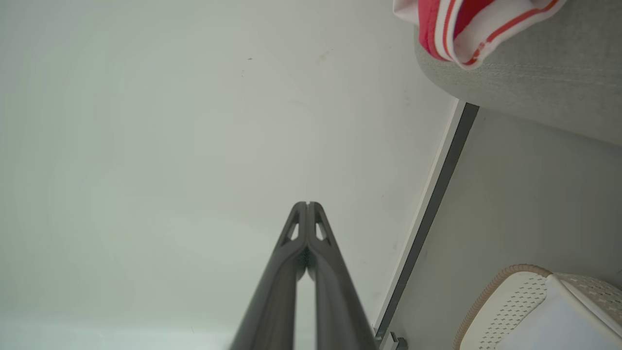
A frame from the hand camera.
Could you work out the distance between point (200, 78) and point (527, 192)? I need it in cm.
76.9 cm.

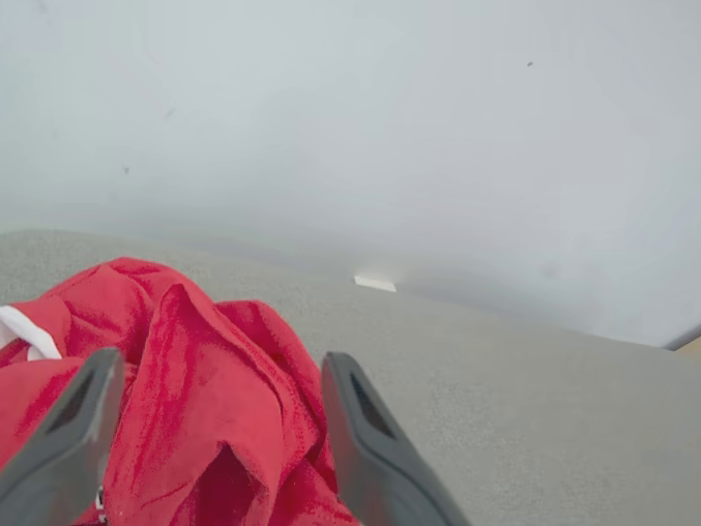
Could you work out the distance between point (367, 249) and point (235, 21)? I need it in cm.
34.1 cm.

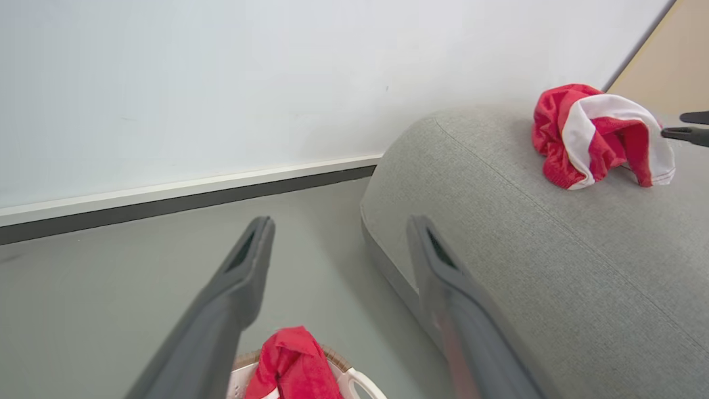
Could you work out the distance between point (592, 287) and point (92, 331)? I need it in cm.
62.7 cm.

